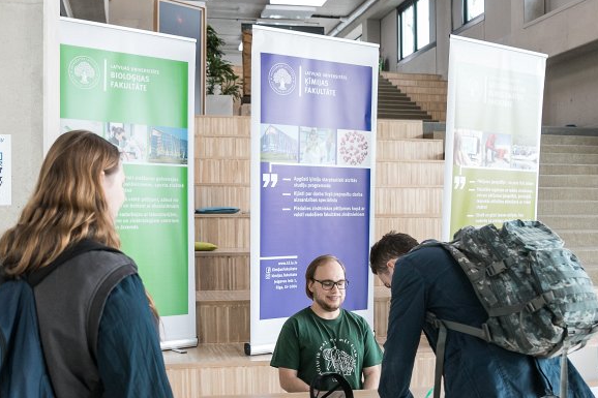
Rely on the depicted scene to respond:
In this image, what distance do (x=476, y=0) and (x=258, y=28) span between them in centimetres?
1088

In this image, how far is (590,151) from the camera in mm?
8595

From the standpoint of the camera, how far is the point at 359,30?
18322 mm

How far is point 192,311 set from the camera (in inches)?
156

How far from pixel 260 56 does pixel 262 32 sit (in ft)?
0.40

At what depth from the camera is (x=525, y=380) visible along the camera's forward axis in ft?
6.63

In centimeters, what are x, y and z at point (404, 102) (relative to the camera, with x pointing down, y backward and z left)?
(-171, -1291, -187)

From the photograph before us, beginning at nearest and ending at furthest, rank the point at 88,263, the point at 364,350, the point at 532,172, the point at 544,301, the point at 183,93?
the point at 88,263 → the point at 544,301 → the point at 364,350 → the point at 183,93 → the point at 532,172

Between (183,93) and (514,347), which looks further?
(183,93)

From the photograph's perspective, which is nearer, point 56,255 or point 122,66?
point 56,255

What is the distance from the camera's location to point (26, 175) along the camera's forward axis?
2803mm

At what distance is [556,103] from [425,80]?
2.68m

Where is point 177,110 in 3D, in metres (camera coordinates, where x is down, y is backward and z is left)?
(-0.48, -3.85, 0.67)

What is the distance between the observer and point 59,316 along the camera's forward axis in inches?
51.6

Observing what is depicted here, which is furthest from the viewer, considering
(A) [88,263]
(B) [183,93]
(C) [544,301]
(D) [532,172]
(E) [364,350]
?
(D) [532,172]

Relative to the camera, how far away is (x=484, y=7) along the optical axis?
12.9m

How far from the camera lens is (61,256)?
4.41ft

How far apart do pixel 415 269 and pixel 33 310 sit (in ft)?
3.84

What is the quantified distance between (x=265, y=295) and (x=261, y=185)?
617 mm

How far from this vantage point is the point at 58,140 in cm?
149

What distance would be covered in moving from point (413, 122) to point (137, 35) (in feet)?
15.1

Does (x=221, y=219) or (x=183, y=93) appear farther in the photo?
(x=221, y=219)

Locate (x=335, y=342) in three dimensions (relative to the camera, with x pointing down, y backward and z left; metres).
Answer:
(0.65, -3.13, -0.16)
